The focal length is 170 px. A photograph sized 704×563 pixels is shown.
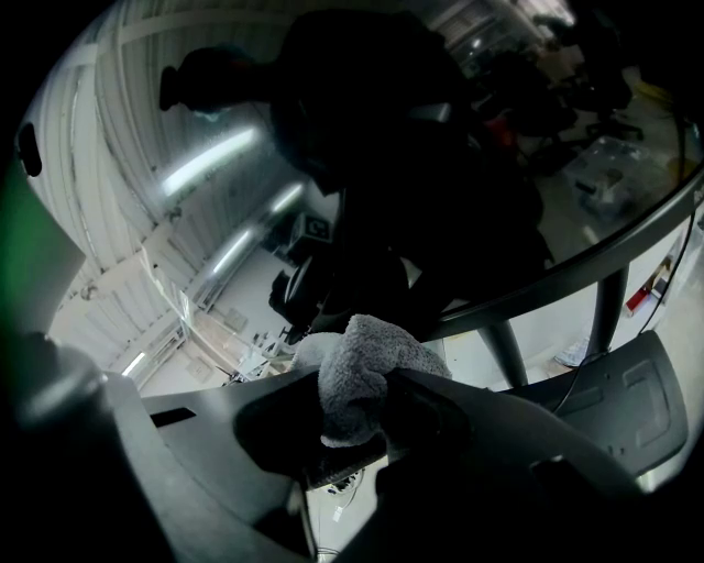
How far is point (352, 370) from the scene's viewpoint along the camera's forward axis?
0.252 ft

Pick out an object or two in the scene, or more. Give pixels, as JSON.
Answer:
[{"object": "cloth", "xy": [369, 364]}]

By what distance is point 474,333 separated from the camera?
47.5 cm
